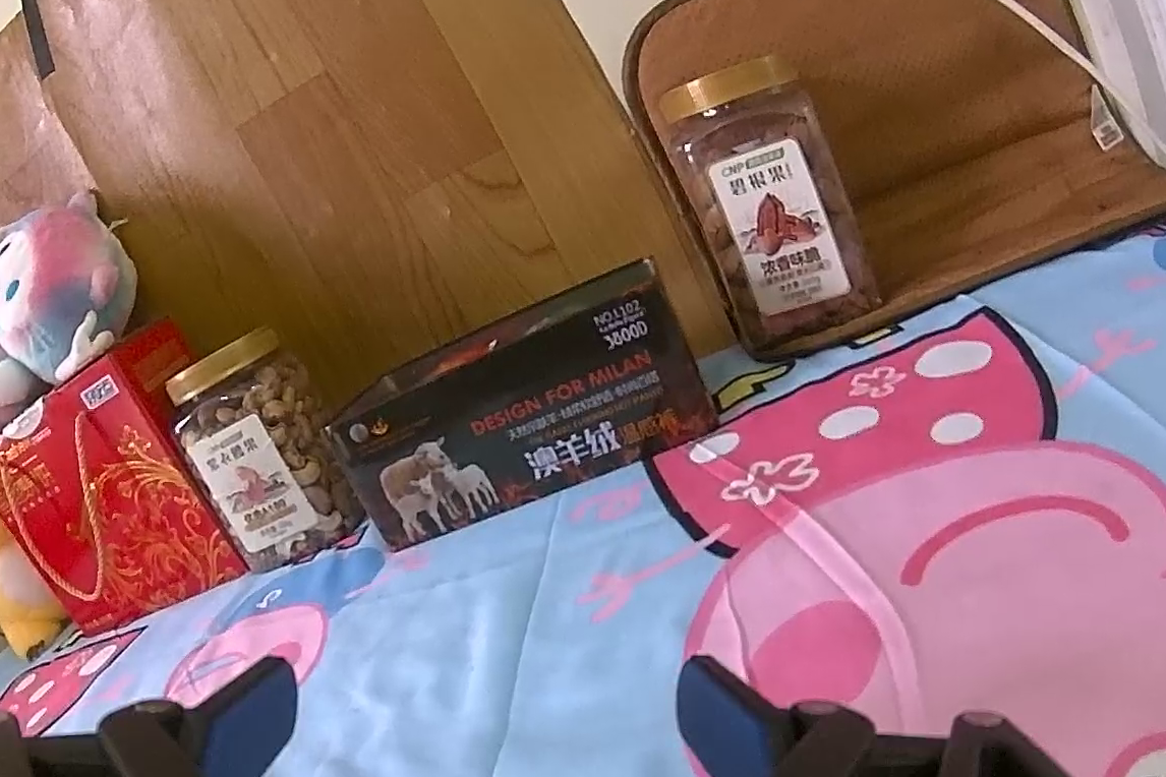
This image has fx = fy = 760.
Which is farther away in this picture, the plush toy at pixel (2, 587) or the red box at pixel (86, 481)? plush toy
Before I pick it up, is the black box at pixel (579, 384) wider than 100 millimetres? yes
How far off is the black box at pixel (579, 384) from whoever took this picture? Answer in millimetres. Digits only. 374
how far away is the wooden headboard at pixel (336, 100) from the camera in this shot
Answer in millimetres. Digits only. 501
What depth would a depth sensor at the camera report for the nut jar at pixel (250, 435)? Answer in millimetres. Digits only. 481
